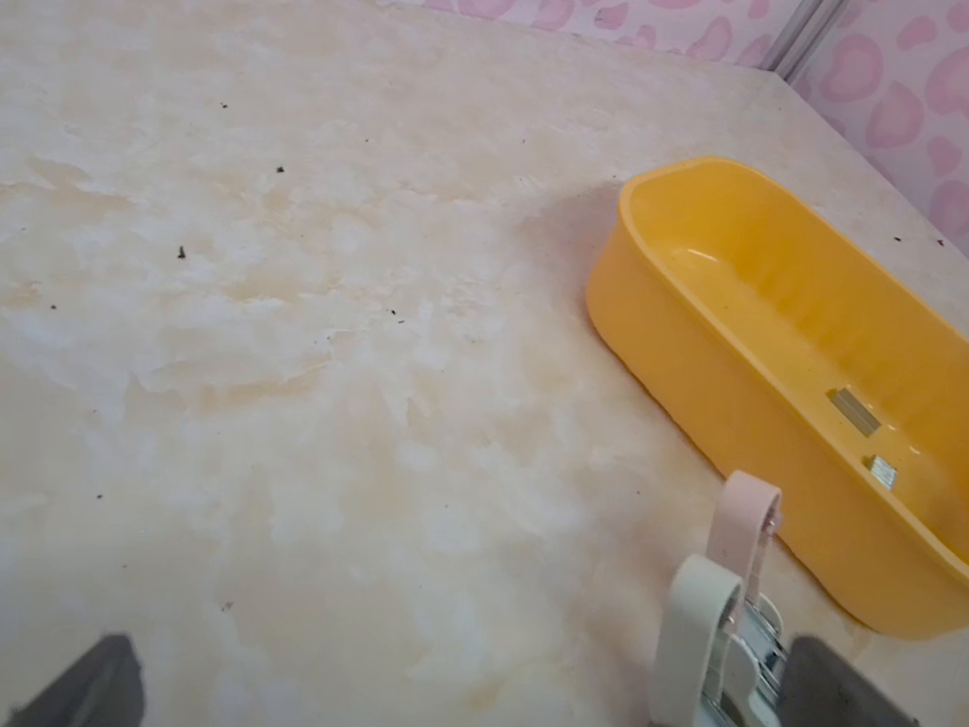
How far ahead, along the approach direction, is the yellow tray at [693, 365] from the gripper fingers (meters)? Just the number. -> 0.205
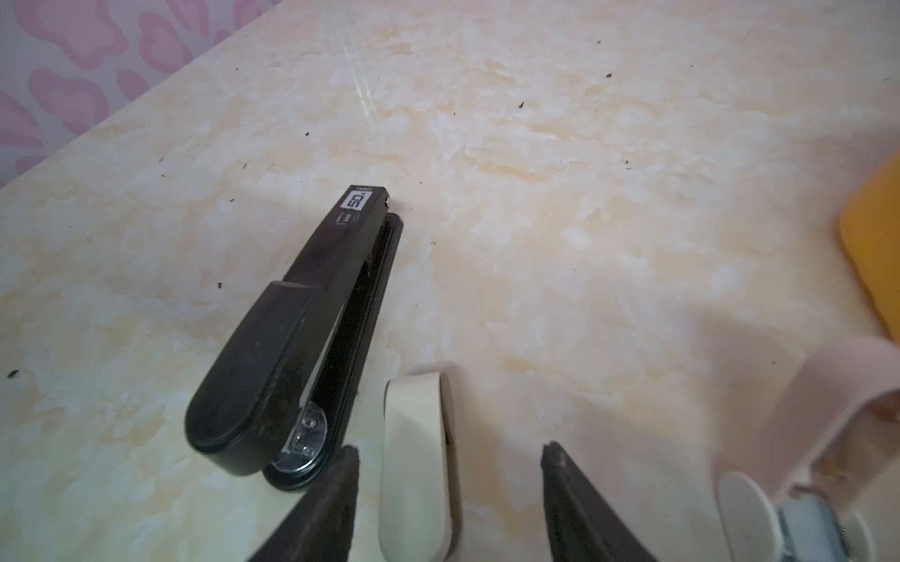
How far ahead, along the approach direction, is the white stapler at [419, 462] from the gripper fingers (meters)? Just the number. -> 0.011
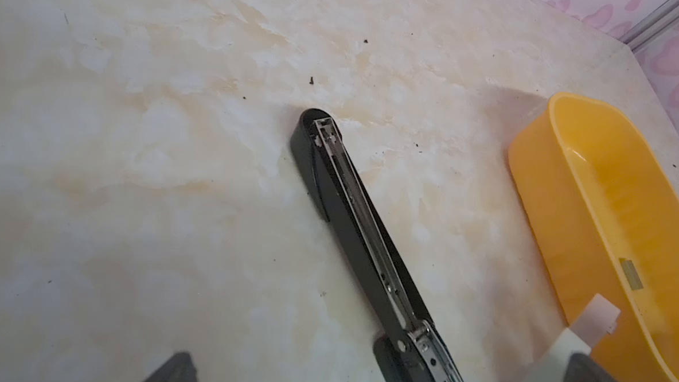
How far ahead, along the approach direction, is the long black stapler at [363, 222] from the gripper fingers (meters)? Just the number. -> 0.130
